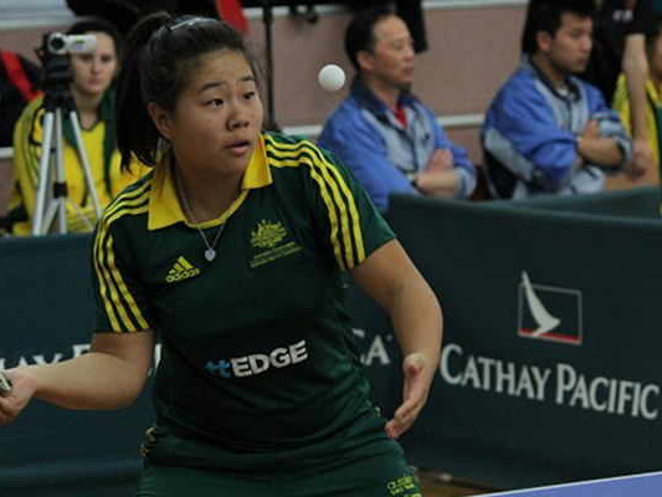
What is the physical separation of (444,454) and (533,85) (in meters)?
3.17

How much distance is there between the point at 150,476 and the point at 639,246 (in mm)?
4737

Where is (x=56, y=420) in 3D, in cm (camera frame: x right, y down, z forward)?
(-94, 59, 1169)

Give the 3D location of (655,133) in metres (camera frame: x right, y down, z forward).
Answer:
(1.59, -0.57, 16.89)

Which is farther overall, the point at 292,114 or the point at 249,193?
the point at 292,114

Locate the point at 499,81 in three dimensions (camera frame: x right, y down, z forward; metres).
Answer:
(0.90, -0.89, 18.29)

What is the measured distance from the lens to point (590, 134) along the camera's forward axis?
15.4 metres

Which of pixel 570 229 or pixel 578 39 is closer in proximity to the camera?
pixel 570 229

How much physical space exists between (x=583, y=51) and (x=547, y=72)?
0.19 m

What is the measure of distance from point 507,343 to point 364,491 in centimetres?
531

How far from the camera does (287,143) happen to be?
6.82m

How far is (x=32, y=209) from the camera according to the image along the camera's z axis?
14.1m

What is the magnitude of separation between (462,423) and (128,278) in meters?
5.65

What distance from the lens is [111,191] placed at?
14.3 metres

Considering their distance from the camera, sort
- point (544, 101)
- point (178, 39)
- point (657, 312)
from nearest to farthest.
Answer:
1. point (178, 39)
2. point (657, 312)
3. point (544, 101)

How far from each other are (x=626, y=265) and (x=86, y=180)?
11.2 feet

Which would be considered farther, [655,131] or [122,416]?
[655,131]

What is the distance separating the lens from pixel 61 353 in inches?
457

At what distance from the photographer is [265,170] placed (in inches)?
263

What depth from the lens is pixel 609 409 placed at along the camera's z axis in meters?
11.5

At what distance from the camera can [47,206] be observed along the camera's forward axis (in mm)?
13903

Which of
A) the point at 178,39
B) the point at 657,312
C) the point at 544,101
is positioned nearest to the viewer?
the point at 178,39

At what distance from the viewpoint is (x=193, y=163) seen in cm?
664
